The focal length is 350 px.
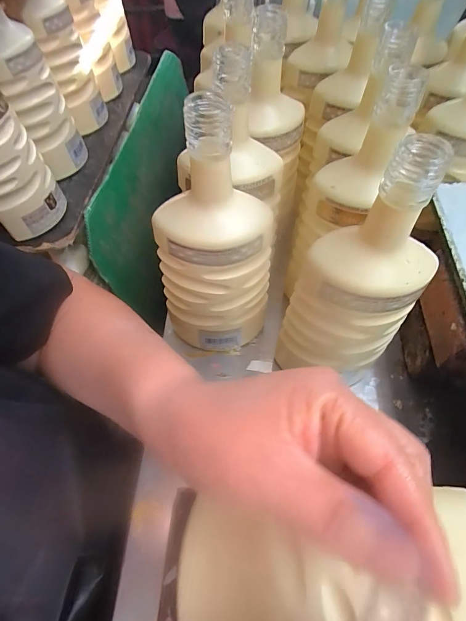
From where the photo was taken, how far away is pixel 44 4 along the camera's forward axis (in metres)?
0.476

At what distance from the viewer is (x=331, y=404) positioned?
141mm

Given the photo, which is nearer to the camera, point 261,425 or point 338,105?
point 261,425

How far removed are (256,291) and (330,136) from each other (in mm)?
169

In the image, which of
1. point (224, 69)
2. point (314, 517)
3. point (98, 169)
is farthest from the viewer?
point (98, 169)

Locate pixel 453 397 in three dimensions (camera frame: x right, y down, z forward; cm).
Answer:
(23.4, 9.4, 36.5)

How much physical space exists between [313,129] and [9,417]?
43.1cm

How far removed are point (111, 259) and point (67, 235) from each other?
10.3cm

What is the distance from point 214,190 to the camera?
10.13 inches

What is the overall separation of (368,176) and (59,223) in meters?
0.422

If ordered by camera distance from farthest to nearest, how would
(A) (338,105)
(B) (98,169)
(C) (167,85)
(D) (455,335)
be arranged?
(C) (167,85)
(B) (98,169)
(A) (338,105)
(D) (455,335)

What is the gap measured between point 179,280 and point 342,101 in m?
0.280

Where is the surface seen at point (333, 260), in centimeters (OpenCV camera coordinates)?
(7.4, -3.6, 25.7)

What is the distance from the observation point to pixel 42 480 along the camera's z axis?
0.224 metres

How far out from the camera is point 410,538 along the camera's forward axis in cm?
11.3

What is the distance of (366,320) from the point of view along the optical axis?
10.83 inches

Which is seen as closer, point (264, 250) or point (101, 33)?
point (264, 250)

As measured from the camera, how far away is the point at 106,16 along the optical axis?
61.7cm

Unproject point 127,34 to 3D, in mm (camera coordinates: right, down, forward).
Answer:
(-194, -505, 669)

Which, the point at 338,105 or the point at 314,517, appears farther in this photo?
the point at 338,105

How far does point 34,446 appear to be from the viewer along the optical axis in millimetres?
229

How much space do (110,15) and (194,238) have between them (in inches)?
23.19

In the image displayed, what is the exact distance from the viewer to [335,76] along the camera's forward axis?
0.407m
